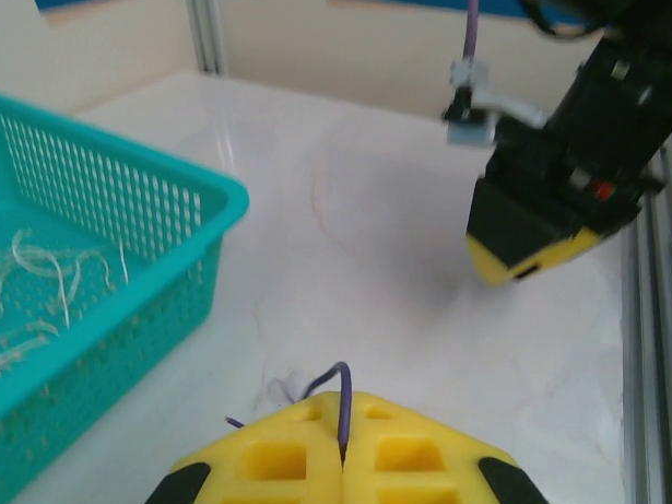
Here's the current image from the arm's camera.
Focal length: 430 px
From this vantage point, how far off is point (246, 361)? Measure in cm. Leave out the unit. 30.3
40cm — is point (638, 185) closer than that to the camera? yep
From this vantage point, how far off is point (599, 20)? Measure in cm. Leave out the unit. 19.5
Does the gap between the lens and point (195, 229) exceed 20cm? yep
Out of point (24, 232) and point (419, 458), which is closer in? point (419, 458)
